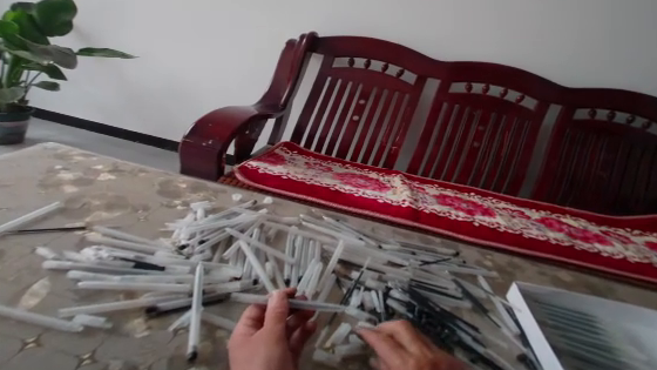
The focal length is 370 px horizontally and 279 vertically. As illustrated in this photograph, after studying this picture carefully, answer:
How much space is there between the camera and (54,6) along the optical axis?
1.35m

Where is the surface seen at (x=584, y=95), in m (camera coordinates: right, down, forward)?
(1.029, -0.462, 1.351)

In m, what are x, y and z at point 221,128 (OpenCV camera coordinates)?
(-0.300, -0.212, 1.040)

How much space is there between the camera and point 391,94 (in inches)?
55.84

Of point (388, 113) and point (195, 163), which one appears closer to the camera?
point (195, 163)

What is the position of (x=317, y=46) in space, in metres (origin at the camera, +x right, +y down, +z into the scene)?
(-0.047, -0.729, 1.360)

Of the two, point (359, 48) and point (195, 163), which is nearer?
point (195, 163)

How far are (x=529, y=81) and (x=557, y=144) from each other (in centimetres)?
35.4

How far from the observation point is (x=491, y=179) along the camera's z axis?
4.852 feet

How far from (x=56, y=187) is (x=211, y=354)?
0.45m

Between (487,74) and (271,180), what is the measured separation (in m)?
1.00

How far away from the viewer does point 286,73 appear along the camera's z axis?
4.618 feet

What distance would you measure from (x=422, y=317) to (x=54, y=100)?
6.328 feet

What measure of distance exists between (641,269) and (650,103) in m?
0.88

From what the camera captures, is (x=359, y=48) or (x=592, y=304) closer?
(x=592, y=304)

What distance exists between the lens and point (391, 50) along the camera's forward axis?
1.37 meters

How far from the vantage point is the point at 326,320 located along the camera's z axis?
52.9 cm

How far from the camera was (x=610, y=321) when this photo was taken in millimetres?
616

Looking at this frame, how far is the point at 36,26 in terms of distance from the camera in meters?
1.42

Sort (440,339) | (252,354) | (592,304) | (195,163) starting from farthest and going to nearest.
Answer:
1. (195,163)
2. (592,304)
3. (440,339)
4. (252,354)

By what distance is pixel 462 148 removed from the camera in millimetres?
1454

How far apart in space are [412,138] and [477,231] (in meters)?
0.57

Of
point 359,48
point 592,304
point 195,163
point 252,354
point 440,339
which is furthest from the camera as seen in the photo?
point 359,48
